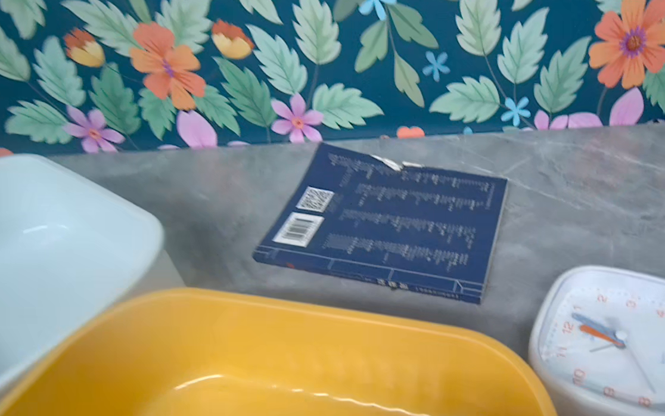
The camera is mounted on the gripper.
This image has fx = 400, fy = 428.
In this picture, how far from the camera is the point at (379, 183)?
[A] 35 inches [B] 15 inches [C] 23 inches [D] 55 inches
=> [B] 15 inches
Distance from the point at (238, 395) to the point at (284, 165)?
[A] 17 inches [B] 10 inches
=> [B] 10 inches
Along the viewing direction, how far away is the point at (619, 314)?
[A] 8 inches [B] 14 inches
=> [A] 8 inches
